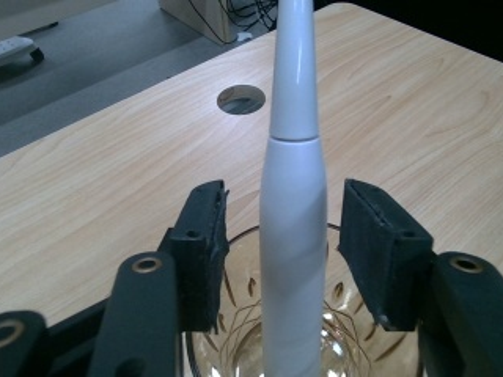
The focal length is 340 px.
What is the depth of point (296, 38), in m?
0.087
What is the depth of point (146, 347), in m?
0.050
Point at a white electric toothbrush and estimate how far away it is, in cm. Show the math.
Pixel: (293, 192)
Edge pixels: (261, 188), (326, 188)
Apparent size = 326 - 261 = 65 px
True size ≈ 1.8 cm
Distance from the camera = focal length · true size / apparent size = 340 · 1.8 / 65 = 9.4 cm
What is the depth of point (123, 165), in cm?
30.0
